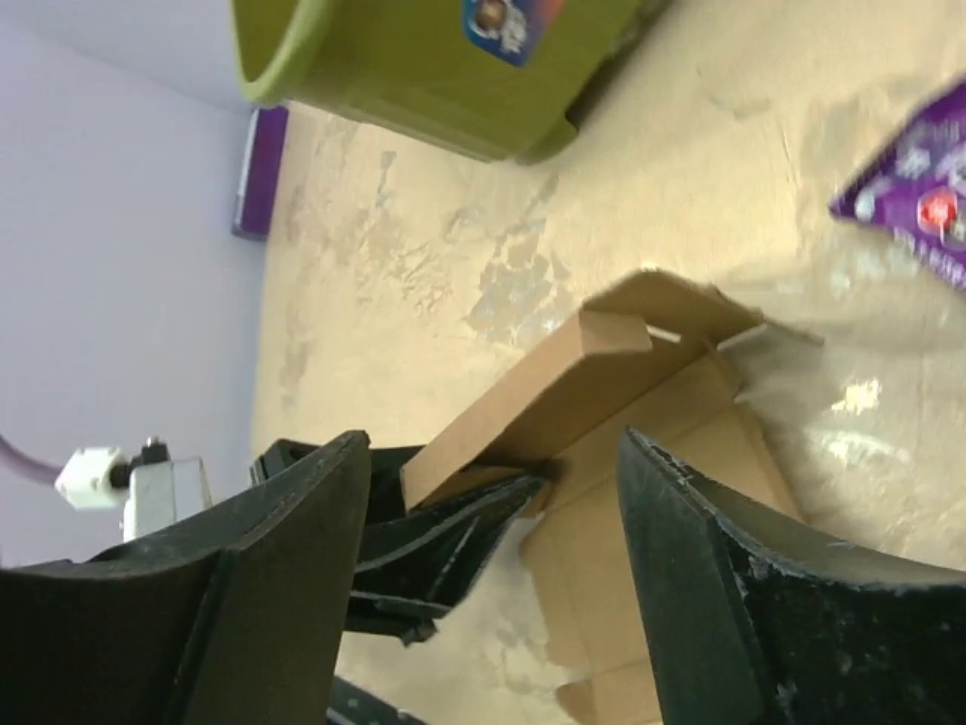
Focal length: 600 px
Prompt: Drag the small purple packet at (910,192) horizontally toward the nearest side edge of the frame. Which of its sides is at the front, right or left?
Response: right

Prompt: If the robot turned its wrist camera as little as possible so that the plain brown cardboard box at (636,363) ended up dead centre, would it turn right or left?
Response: right

